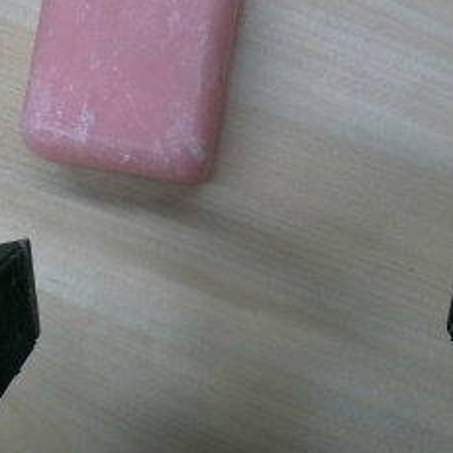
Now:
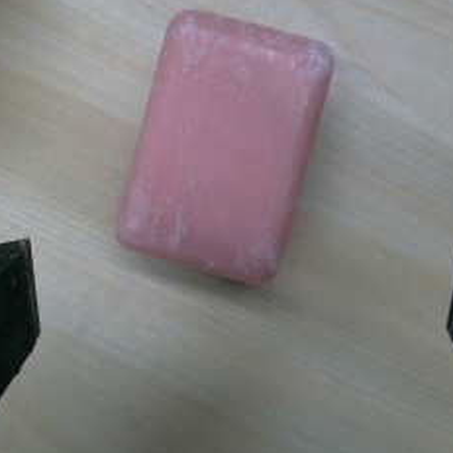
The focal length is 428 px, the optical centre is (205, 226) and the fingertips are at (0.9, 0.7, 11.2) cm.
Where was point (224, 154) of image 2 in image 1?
[129, 28]
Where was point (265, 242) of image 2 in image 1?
[184, 123]
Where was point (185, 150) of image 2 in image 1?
[85, 28]
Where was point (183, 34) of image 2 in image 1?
out of view
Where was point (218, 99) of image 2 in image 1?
out of view
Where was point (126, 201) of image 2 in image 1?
[27, 96]
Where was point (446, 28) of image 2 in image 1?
out of view
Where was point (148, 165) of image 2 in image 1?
[46, 51]
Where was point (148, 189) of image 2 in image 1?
[47, 77]
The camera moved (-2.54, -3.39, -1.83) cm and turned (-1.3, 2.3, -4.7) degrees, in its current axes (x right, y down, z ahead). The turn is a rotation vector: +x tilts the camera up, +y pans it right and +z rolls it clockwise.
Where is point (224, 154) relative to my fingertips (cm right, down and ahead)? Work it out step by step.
Match in image 1: (129, 28)
Lens distortion: small
Corrected for the turn = (129, 28) rotated by (1.3, -2.3, 4.7) degrees = (127, 8)
Disparity in y = 8 − 154 = -146 px
Pixels from centre = 8 − 226 = -218 px
Depth = (focal length × move down − pixels from centre × move ahead) / disparity = (428 × (-3.39) − (-218) × (-1.83)) / (-146) = (-1450.92 − 398.94) / (-146) = -1849.86 / (-146) = 12.7 cm
Right of the camera = (x − centre x) × depth / focal length = (224 − 205) × 12.7 / 428 = 0.6 cm
Down from the camera = (y − centre y) × depth / focal length = (154 − 226) × 12.7 / 428 = -2.1 cm
From the fingertips = (right, down, depth) − fingertips = (0.6, -2.1, 12.7) − (0.9, 0.7, 11.2) = (-0.3, -2.8, 1.5) cm
Between the fingers? no
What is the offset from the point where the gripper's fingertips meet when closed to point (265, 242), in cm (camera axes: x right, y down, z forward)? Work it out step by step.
Match in image 1: (184, 123)
Lens distortion: small
Corrected for the turn = (184, 123) rotated by (1.3, -2.3, 4.7) degrees = (176, 110)
Disparity in y = 110 − 242 = -132 px
Pixels from centre = 110 − 226 = -116 px
Depth = (focal length × move down − pixels from centre × move ahead) / disparity = (428 × (-3.39) − (-116) × (-1.83)) / (-132) = (-1450.92 − 212.28) / (-132) = -1663.2 / (-132) = 12.6 cm
Right of the camera = (x − centre x) × depth / focal length = (265 − 205) × 12.6 / 428 = 1.8 cm
Down from the camera = (y − centre y) × depth / focal length = (242 − 226) × 12.6 / 428 = 0.5 cm
From the fingertips = (right, down, depth) − fingertips = (1.8, 0.5, 12.6) − (0.9, 0.7, 11.2) = (0.9, -0.2, 1.4) cm
Between the fingers? maybe
